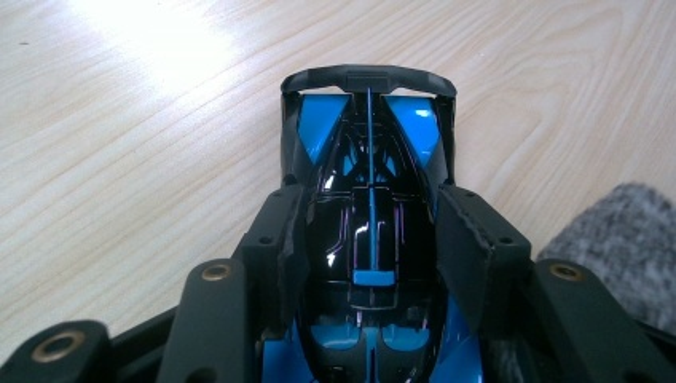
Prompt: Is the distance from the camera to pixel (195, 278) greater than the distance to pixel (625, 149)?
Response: no

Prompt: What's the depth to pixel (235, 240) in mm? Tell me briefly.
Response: 136 mm, roughly.

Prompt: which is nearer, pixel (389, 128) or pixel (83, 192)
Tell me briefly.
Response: That would be pixel (389, 128).

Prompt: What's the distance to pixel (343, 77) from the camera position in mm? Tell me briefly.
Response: Pixel (343, 77) sits about 127 mm away.

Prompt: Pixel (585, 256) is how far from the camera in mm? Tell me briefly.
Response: I'd estimate 125 mm.

